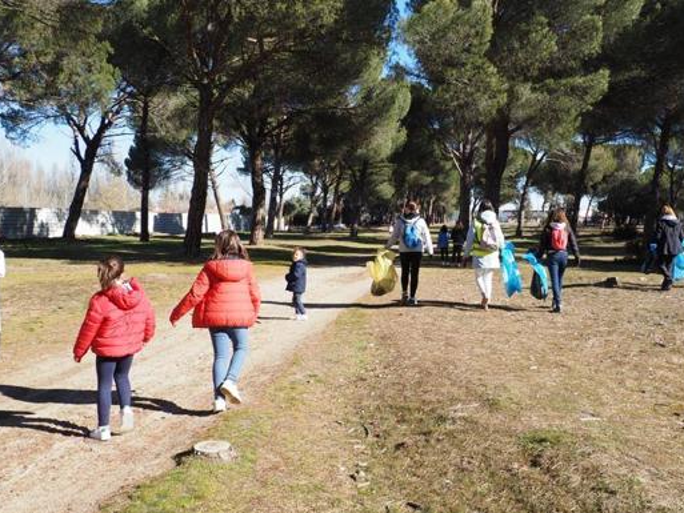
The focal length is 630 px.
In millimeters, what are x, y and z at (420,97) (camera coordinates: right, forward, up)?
(4377, 35100, 8807)

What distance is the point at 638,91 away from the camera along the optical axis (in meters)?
24.1

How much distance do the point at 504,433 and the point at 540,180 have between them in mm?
64174

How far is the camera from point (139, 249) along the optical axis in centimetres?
2714

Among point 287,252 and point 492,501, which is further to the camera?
point 287,252

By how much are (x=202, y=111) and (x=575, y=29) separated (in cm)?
1315

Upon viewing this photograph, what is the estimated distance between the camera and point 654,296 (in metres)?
12.7

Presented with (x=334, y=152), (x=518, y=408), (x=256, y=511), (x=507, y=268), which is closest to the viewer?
(x=256, y=511)

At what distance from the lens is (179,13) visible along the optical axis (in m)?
21.2

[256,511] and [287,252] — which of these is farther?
[287,252]

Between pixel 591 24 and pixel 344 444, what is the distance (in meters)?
20.6

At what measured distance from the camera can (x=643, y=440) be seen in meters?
4.44

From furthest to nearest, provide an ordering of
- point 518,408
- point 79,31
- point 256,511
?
point 79,31 → point 518,408 → point 256,511

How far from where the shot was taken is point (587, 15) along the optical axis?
21.7 m

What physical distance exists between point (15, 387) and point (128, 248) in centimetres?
2278

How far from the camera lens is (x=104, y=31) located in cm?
2371

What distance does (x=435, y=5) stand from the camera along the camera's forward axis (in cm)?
2070

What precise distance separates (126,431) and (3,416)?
1.15m

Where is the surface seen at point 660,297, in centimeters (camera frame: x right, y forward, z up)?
(638, 1245, -83)

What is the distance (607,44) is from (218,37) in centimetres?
1415

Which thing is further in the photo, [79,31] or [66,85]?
[66,85]

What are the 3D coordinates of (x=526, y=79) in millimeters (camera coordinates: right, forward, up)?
(6578, 22435, 6336)

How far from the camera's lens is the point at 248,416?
5396mm
